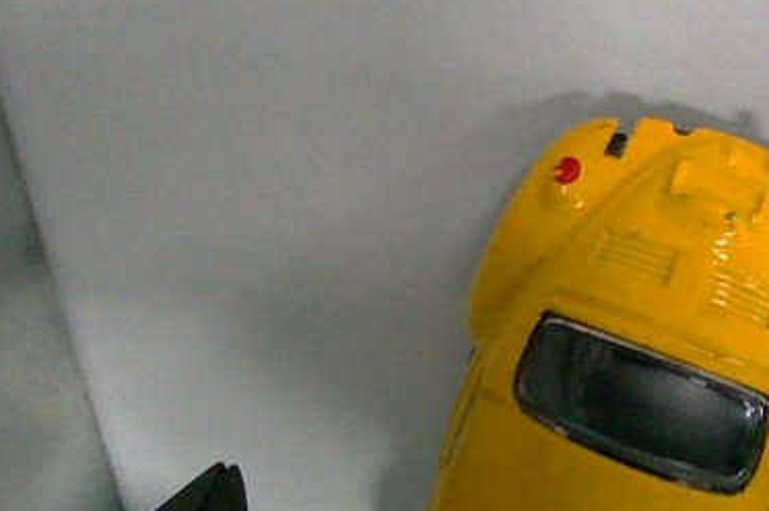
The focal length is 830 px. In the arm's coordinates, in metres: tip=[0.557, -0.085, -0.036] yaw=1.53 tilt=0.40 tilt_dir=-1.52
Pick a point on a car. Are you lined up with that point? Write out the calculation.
Car: at (644, 450)
Going straight down, the gripper lands at: (559, 469)
Offset right in the image ~ 0.010 m
Offset up in the image ~ 0.013 m
Image right, in the arm's axes = (cos(yaw), sin(yaw)) = (cos(1.53), sin(1.53)) = (0.041, 0.999)
Image up, in the arm's axes = (-sin(yaw), cos(yaw)) = (-0.999, 0.041)
Move = offset right * image right + offset up * image up = 0.010 * (0.041, 0.999) + 0.013 * (-0.999, 0.041) = (-0.013, 0.011) m
Goal = tip + move = (0.557, -0.085) + (-0.013, 0.011) = (0.544, -0.074) m
Distance to move = sqrt((-0.013)**2 + 0.011**2) = 0.017 m
Lined up (within 0.02 m)? 0.017 < 0.02, so yes
